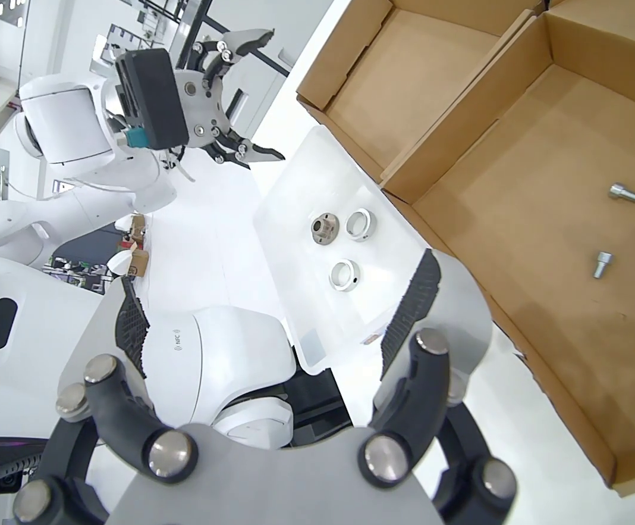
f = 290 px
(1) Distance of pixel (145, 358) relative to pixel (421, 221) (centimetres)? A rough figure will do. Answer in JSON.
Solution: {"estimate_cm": 43}
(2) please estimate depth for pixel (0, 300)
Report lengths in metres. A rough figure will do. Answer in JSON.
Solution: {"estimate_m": 0.29}
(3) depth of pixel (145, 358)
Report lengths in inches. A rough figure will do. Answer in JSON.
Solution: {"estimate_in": 16}
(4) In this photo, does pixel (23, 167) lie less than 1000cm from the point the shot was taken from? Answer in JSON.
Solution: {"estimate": true}
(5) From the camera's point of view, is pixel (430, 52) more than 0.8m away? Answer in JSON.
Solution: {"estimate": false}
